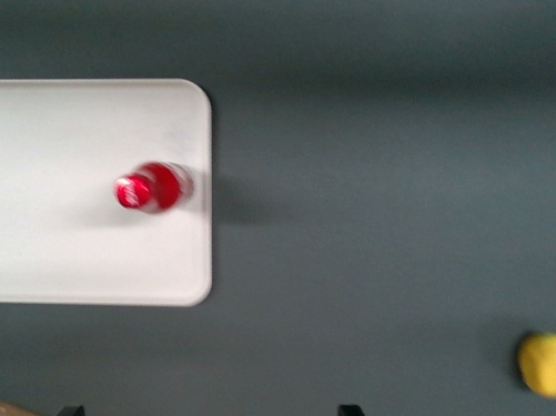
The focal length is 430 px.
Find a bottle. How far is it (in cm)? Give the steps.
Pixel: (155, 185)
Edge pixels: (142, 164), (165, 210)
Span in pixels = √((165 - 142)² + (210 - 164)²) = 51 px
Real span ≈ 4.4 cm
Depth = focal length × real span / span in pixels = 430 × 4.4 / 51 = 37.1 cm
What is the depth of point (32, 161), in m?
0.512
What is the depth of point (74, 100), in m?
0.495
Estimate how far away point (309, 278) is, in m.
0.536
